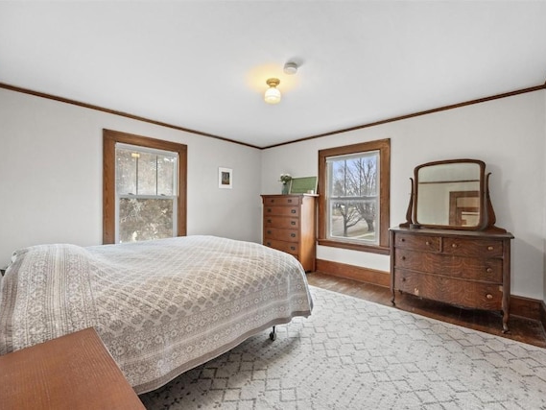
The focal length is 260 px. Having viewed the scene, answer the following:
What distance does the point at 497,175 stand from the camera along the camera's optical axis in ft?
9.73

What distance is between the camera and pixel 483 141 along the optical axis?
9.98 feet

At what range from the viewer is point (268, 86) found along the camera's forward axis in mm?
2616

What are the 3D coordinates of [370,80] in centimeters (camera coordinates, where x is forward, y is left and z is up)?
(250, -94, 120)

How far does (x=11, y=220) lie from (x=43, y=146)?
846 millimetres

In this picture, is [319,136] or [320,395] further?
[319,136]

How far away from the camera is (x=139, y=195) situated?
3.59 meters

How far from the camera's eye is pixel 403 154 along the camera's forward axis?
3.61 meters

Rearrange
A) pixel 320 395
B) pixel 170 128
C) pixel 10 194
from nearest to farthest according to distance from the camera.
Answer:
1. pixel 320 395
2. pixel 10 194
3. pixel 170 128

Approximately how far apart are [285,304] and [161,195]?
2.67m

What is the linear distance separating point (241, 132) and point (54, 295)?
353cm

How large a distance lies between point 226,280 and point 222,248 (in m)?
0.70

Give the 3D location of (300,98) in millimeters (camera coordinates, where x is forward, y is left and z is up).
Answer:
(2927, -310, 1209)

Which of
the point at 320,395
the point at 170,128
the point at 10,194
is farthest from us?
the point at 170,128

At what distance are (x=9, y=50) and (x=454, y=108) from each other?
14.6 feet

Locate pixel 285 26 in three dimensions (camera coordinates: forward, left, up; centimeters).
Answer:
(174, -8, 121)

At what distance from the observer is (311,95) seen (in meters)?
2.85

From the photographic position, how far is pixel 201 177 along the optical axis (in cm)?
434

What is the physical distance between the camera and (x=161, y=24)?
1.71m

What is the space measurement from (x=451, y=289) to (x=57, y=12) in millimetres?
3999

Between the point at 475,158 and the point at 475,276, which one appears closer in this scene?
the point at 475,276

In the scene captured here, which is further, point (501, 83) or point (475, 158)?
point (475, 158)

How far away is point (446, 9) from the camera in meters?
1.62
